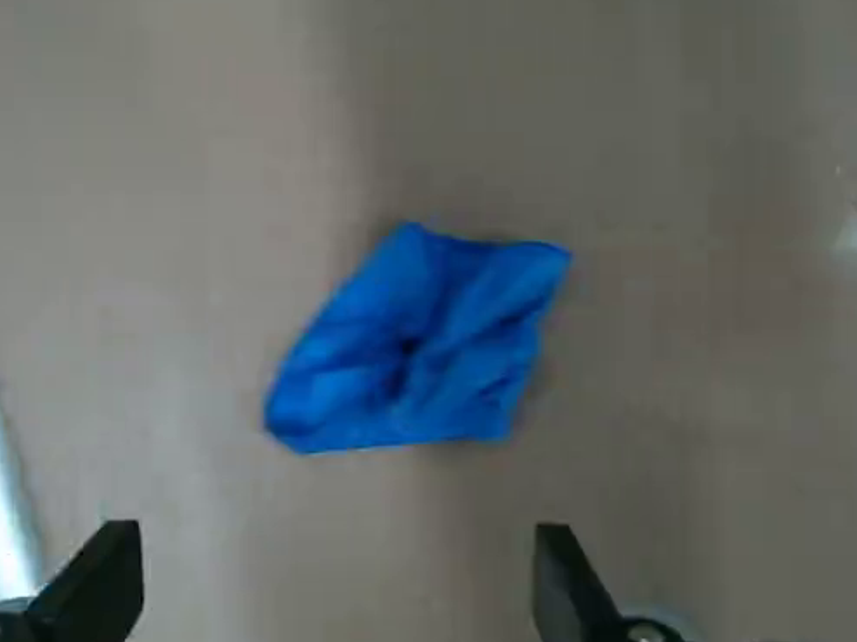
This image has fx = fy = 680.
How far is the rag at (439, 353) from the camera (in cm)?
44.5
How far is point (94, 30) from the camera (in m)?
0.405
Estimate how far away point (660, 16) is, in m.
0.420
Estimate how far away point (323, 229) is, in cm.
43.0
